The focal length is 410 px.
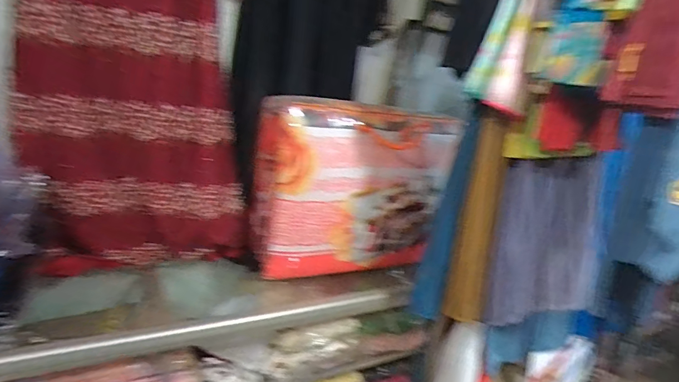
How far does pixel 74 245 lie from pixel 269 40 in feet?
2.119

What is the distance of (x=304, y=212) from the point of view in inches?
37.34

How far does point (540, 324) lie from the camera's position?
1260 mm

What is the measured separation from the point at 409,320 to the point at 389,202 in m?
0.329

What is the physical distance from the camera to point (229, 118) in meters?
1.006

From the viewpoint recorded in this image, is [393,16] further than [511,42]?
Yes

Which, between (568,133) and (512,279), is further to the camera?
(512,279)

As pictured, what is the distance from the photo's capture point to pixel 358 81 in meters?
1.264

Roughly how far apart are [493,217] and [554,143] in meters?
0.190

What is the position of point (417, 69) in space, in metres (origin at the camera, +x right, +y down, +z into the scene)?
(0.273, -0.422, 1.417)

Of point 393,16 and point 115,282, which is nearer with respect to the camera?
point 115,282

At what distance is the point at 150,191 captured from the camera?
0.928m

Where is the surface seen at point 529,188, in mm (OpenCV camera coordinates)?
(426, -6, 914)

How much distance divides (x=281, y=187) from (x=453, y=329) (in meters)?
0.636

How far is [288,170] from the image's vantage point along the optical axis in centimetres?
91.2

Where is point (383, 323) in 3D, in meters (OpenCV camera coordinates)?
(0.115, 0.348, 1.069)

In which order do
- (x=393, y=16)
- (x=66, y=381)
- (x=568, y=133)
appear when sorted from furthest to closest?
(x=393, y=16)
(x=568, y=133)
(x=66, y=381)

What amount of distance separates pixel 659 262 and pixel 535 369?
3.064ft

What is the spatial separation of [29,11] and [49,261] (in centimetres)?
63.6

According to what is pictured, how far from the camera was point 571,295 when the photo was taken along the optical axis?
1012 mm

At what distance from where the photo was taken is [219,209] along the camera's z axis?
987 millimetres

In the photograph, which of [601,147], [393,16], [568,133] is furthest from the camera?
[393,16]

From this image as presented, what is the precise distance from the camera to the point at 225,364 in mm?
889
